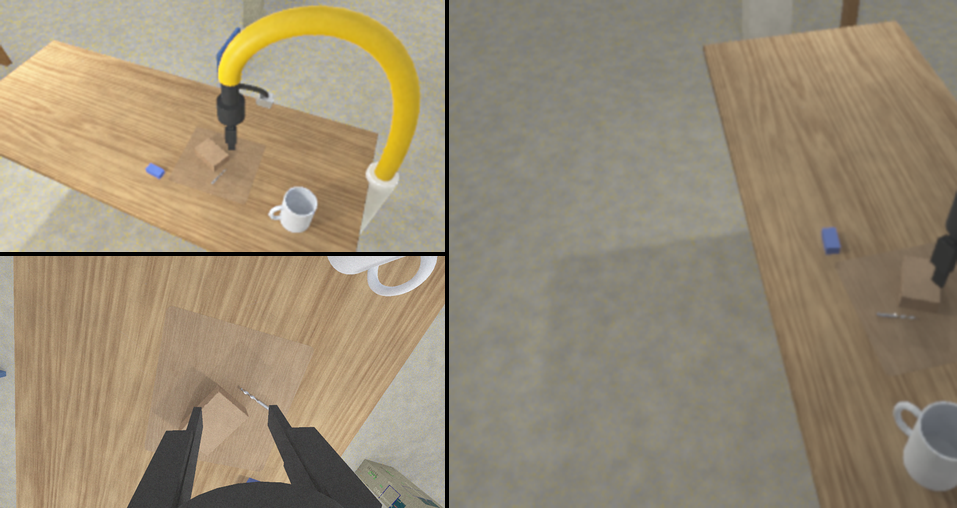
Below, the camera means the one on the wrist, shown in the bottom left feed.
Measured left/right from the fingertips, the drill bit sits forty-two millimetres to the right.
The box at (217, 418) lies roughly one hundred twelve millimetres from the fingertips.
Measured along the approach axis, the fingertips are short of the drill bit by one hundred twenty-three millimetres.
